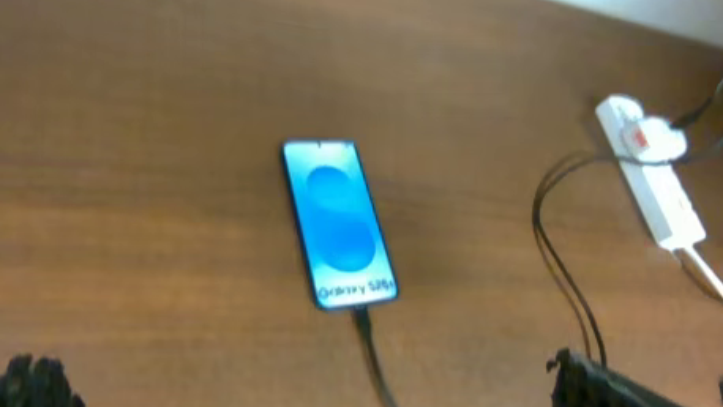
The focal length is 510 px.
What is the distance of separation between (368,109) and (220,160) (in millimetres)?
174

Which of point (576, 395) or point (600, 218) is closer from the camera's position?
point (576, 395)

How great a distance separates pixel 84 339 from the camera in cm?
32.3

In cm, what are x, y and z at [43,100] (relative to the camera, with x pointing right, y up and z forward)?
(-25.5, 8.3, 38.8)

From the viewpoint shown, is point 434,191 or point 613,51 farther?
point 613,51

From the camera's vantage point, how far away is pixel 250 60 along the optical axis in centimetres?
49.7

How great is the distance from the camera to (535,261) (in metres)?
0.53

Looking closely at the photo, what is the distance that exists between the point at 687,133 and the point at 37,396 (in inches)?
34.70

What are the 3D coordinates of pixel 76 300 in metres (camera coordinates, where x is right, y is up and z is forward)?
(-0.194, -0.066, 0.332)

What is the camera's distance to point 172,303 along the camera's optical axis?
35.8cm

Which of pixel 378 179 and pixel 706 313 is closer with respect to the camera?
pixel 378 179

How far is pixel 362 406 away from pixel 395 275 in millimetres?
113

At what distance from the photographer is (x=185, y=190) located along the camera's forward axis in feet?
1.32

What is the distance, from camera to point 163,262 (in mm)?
369

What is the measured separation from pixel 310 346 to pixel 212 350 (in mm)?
74

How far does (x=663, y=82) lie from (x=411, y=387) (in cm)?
67.9

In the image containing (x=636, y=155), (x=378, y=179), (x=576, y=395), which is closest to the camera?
(x=576, y=395)

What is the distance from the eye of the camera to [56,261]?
337mm

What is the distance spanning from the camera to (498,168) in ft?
1.88

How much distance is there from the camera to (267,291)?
39.3 cm

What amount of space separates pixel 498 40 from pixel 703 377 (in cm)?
45.2

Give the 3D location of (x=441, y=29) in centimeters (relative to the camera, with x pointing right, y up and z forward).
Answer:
(9.8, 21.9, 65.4)

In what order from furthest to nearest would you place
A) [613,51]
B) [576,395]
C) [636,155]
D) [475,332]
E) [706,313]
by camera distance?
[613,51] > [636,155] > [706,313] > [475,332] > [576,395]
